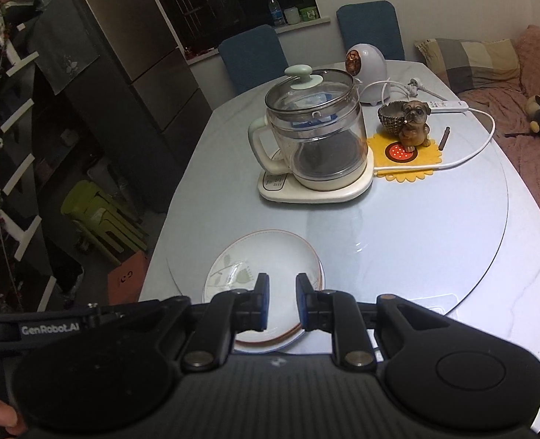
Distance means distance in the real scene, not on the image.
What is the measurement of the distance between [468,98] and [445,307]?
1.414 metres

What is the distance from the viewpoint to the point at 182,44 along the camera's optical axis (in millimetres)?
1549

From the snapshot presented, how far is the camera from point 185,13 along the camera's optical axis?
4.513 ft

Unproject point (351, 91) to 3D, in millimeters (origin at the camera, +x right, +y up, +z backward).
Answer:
(120, 189, -360)

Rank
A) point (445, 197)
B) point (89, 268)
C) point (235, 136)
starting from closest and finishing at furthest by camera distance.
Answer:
point (445, 197) → point (235, 136) → point (89, 268)

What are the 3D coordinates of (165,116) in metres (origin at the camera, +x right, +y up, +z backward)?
(-0.602, 0.582, -1.406)

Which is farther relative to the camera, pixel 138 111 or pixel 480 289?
pixel 138 111

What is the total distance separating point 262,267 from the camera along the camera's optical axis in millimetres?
441

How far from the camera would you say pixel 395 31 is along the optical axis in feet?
3.968

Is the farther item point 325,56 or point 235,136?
point 325,56

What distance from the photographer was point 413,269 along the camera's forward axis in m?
0.369

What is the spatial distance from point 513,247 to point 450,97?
1.647ft

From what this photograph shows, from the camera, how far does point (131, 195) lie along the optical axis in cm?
194.3

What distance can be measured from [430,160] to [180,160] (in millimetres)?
1407

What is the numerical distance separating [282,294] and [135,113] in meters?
1.373

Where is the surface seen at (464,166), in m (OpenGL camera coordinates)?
(0.391, 0.105, -0.443)

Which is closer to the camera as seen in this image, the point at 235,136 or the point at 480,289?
the point at 480,289

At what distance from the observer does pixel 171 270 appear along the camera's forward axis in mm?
548

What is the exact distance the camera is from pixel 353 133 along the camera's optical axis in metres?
0.403

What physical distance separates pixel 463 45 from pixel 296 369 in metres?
1.889

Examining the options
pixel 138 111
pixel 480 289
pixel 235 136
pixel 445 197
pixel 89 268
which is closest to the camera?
pixel 480 289

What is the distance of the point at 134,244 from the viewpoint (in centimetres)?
168.8

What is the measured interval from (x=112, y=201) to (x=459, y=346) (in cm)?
187.3
